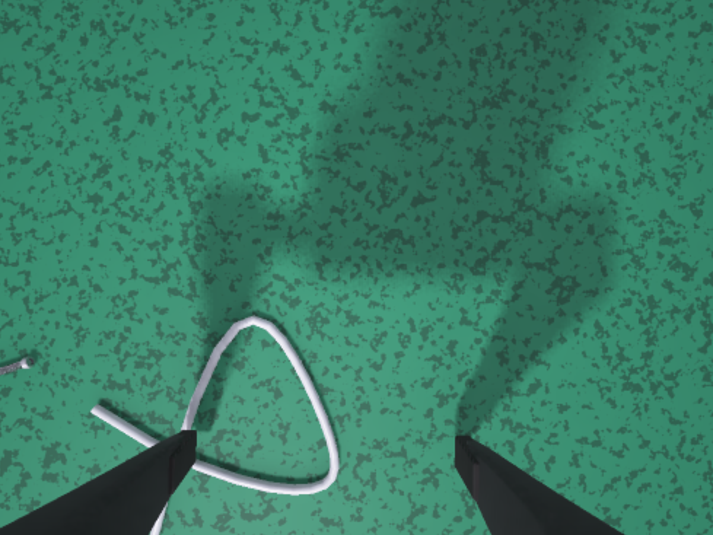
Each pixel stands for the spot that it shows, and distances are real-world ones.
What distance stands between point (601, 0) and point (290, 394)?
0.672 ft

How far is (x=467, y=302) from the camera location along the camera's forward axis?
14.8 cm

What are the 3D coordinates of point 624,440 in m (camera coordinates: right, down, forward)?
(0.108, 0.070, 0.152)

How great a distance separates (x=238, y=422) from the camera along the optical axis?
14.3cm

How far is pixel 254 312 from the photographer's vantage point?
14.3 centimetres

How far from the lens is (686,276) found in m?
0.15

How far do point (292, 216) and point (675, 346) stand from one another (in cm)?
16.5

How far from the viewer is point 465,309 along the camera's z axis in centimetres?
14.8

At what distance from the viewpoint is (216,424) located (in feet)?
0.47

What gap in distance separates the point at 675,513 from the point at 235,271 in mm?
203

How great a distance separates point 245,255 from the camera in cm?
14.3

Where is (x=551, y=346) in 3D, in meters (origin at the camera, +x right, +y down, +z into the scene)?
(0.079, 0.032, 0.150)

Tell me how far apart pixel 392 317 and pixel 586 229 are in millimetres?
87

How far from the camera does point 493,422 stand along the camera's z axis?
14.9 centimetres
